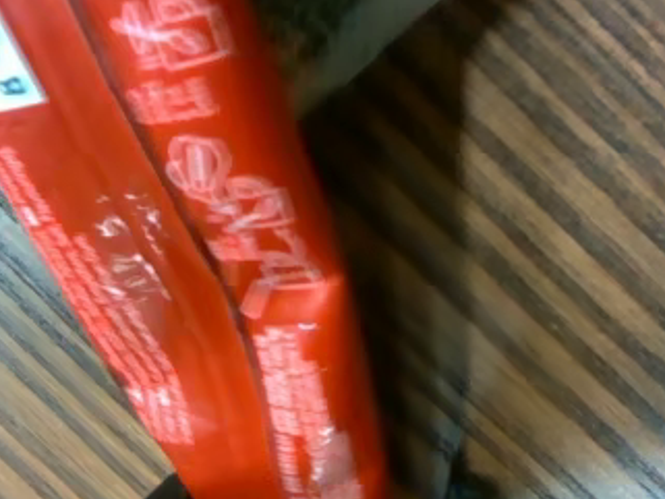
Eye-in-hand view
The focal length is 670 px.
nearer the camera? the point at (295, 148) or the point at (363, 129)
Answer:
the point at (295, 148)
Guess how far the point at (523, 174) is from the lens.
Answer:
76 mm
what's the gap in depth from the point at (297, 210) to the point at (516, 456)
Answer:
29 mm
Estimate depth: the point at (407, 454).
Answer:
96 mm
camera to the point at (601, 197) distance pls
Answer:
74 mm
How far off is the point at (523, 174) from the point at (601, 197)?
Answer:
9 mm
